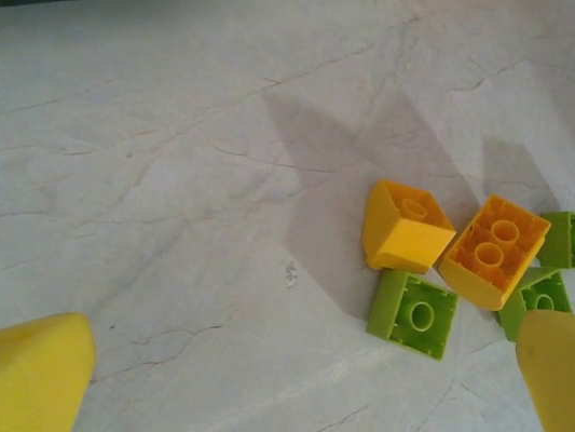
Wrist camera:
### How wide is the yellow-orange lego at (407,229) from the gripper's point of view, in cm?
4.0 cm or so.

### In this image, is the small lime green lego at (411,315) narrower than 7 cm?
Yes

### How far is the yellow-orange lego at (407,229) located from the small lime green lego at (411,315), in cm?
Approximately 4.4 cm.

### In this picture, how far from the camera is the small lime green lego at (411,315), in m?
Its depth is about 0.200 m.

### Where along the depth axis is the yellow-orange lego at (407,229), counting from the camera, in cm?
It's roughly 18.9 cm from the lens.

